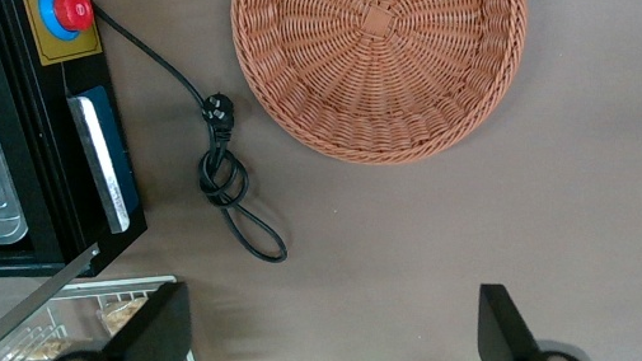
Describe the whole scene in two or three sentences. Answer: A round woven wicker basket and a bundled black power cord with a plug lie on a plain greyish surface. On the left is part of a black appliance with a silver handle and a red knob ringed in blue, and below it a white wire rack holds some packaged items. Dark gripper parts show along the bottom edge.
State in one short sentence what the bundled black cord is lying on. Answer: The bundled black cord is lying on a plain greyish surface.
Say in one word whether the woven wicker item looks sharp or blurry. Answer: Sharp
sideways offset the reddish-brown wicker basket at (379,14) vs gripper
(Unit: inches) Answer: Right: 0.8 in
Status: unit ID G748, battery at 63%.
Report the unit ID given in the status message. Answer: Unit ID G748
